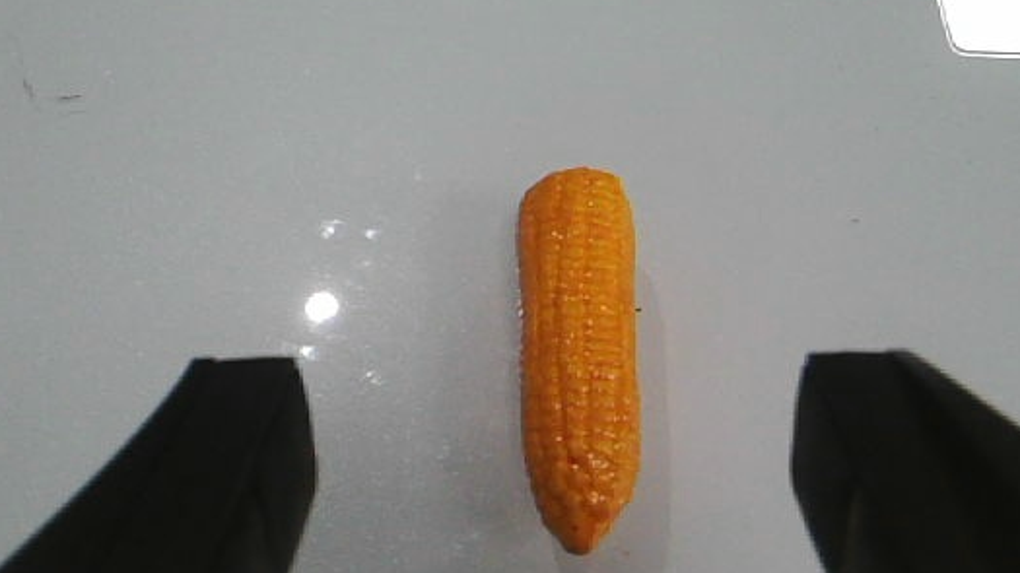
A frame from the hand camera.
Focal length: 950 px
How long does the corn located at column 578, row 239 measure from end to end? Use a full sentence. The true length of the corn located at column 578, row 239, not its pixel size, is 5.2 in.
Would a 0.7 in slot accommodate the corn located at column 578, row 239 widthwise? no
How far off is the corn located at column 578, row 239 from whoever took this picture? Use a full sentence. The depth of the corn located at column 578, row 239 is 13.3 in.
